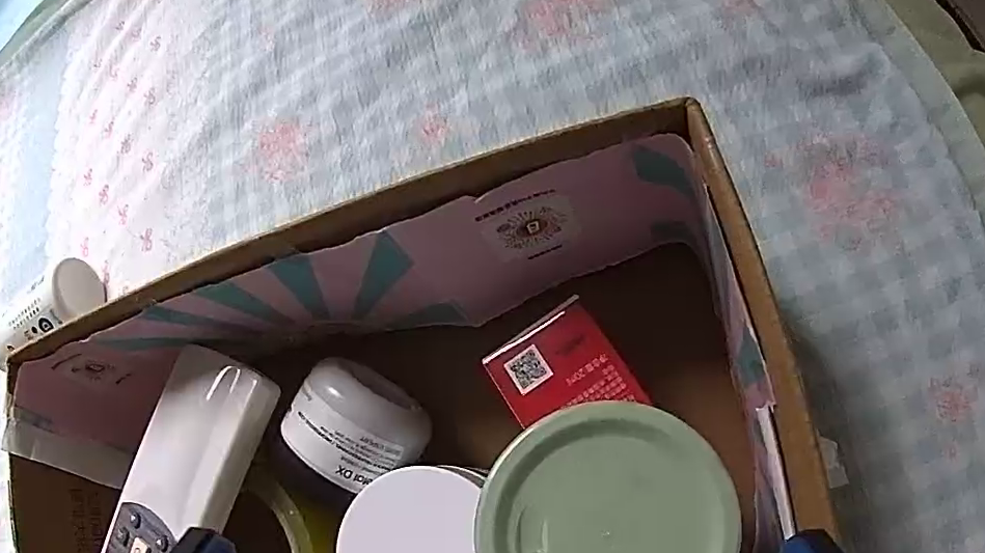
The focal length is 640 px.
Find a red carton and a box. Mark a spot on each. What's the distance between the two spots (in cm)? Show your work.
Red carton: at (562, 360), depth ≈ 21.6 cm
Box: at (411, 280), depth ≈ 22.3 cm
Offset across the image ≈ 5.9 cm
Depth offset = 22.3 - 21.6 = 0.7 cm
Distance = √(offset across the image² + depth offset²) = √(5.9² + 0.7²) = 5.9 cm
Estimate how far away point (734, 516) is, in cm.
15.2
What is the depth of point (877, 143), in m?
0.23
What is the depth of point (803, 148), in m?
0.24
